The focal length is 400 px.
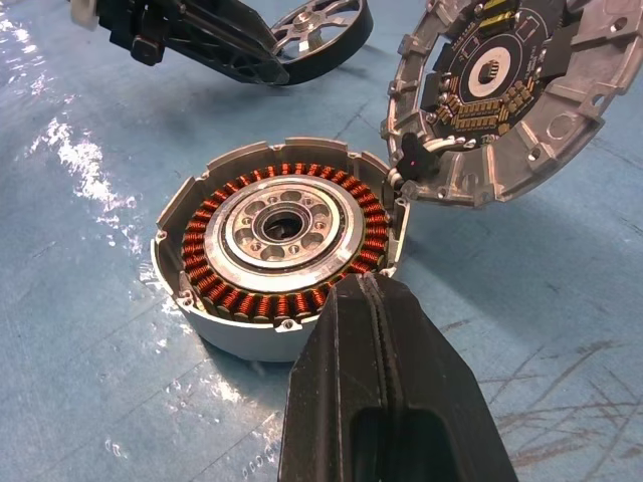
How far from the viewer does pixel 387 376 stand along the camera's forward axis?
0.206 feet

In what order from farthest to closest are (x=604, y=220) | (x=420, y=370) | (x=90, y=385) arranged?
1. (x=604, y=220)
2. (x=90, y=385)
3. (x=420, y=370)

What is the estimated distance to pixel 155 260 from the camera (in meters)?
0.138

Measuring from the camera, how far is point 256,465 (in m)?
0.125

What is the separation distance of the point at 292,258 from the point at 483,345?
7.6 cm

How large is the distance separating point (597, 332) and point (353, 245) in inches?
3.71

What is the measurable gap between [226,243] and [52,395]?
86mm

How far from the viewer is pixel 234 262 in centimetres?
14.4

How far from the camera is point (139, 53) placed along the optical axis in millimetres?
215

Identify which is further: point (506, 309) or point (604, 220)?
point (604, 220)

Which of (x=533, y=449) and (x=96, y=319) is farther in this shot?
(x=96, y=319)

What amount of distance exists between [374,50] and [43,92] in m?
0.266

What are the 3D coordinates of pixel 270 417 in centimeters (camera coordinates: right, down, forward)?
(-1.6, 6.0, 13.4)

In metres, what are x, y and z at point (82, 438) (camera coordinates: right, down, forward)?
(-0.081, 0.068, 0.135)

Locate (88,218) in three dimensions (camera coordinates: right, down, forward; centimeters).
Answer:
(-12.0, -1.2, 20.7)

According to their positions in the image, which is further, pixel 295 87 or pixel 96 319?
pixel 295 87

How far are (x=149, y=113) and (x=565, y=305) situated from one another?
270 millimetres

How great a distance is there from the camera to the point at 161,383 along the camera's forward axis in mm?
145

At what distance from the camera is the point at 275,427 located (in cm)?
13.1

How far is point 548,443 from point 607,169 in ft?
0.484

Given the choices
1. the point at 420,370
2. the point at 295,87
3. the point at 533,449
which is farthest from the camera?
the point at 295,87

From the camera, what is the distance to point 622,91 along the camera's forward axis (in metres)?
0.094

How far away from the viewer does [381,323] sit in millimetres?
73
